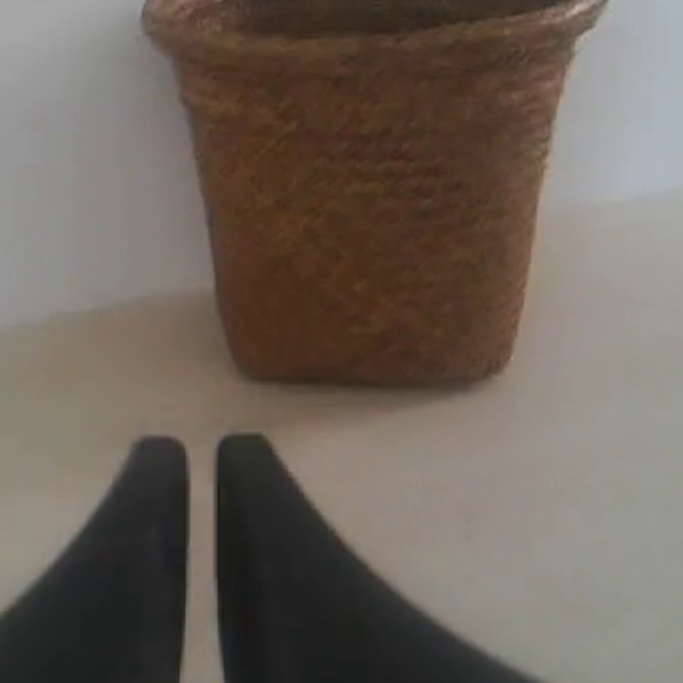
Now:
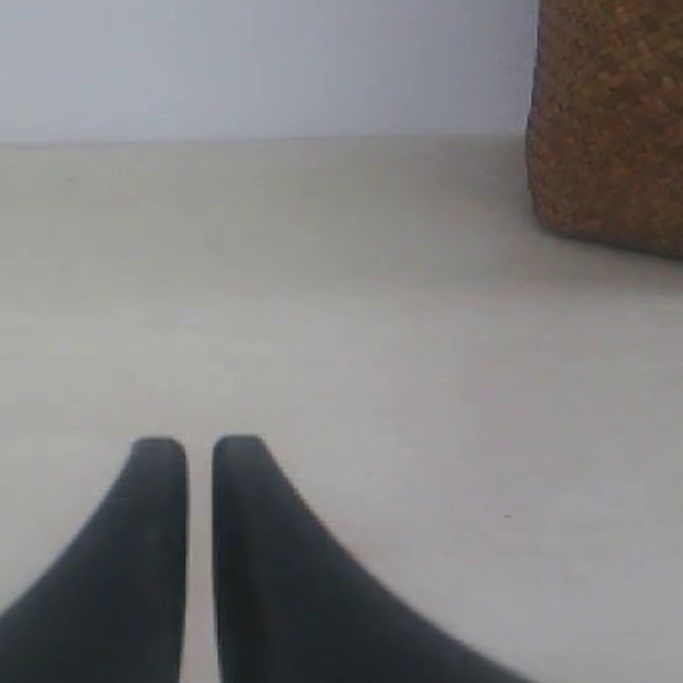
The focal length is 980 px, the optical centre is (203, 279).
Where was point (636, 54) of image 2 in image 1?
[279, 231]
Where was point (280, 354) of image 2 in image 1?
[27, 557]
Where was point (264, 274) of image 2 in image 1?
[3, 475]
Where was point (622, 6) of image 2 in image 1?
[259, 195]
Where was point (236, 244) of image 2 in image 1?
out of view
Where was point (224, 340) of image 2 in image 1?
out of view
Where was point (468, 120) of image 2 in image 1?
[172, 281]
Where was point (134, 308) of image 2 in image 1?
out of view
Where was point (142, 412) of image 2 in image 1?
out of view
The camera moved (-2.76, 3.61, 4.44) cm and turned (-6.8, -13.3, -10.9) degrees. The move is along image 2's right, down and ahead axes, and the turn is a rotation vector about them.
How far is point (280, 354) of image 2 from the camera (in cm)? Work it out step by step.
In image 1: (27, 557)
Lens distortion: small
With the camera's turn undone = (27, 557) rotated by (6.8, 13.3, 10.9) degrees = (220, 416)
Parallax in y = 416 - 354 = 62 px
Pixels from centre = 416 - 279 = 137 px
Depth = (focal length * move down - pixels from centre * move ahead) / parallax = (980 * 3.61 - 137 * 4.44) / 62 = (3537.8 - 608.28) / 62 = 2929.52 / 62 = 47.3 cm
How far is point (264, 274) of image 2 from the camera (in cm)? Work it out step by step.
In image 1: (3, 475)
Lens distortion: small
With the camera's turn undone = (3, 475) rotated by (6.8, 13.3, 10.9) degrees = (212, 335)
Parallax in y = 335 - 274 = 61 px
Pixels from centre = 335 - 279 = 56 px
Depth = (focal length * move down - pixels from centre * move ahead) / parallax = (980 * 3.61 - 56 * 4.44) / 61 = (3537.8 - 248.64) / 61 = 3289.16 / 61 = 53.9 cm
